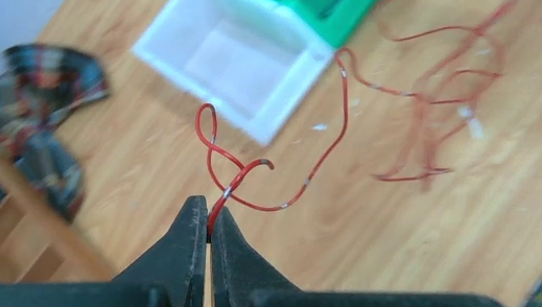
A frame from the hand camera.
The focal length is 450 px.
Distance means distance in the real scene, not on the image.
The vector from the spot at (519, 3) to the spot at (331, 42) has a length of 177 millimetres.
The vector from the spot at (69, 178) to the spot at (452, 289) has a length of 432 millimetres.
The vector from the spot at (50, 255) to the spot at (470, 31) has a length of 487 millimetres.
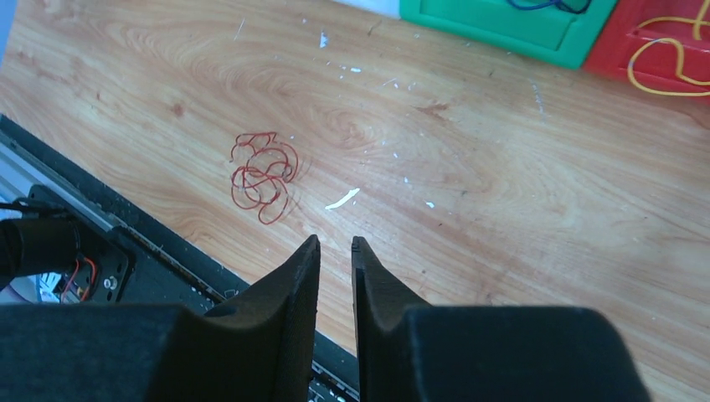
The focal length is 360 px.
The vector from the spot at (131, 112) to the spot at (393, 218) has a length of 320 millimetres.
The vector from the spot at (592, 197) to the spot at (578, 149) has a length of 32 millimetres.
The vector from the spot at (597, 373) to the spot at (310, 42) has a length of 326 millimetres.
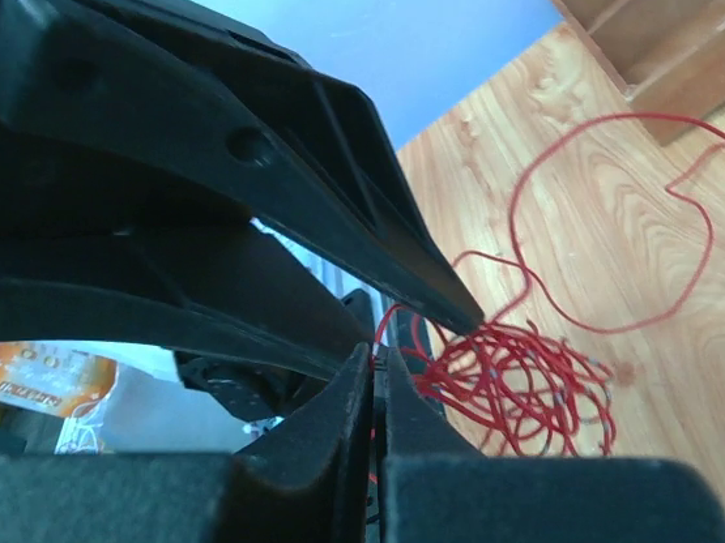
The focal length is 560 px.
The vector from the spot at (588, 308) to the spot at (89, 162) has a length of 289 millimetres.
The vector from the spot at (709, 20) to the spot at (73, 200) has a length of 415 millimetres.
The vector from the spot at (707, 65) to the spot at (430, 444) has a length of 337 millimetres.
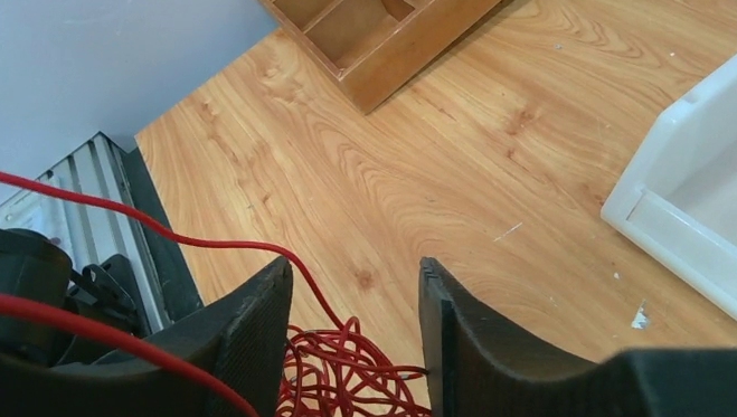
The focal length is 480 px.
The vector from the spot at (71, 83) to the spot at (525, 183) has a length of 498 millimetres.
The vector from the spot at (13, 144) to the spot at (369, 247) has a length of 453 millimetres.
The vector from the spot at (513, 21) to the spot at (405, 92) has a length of 116 millimetres.
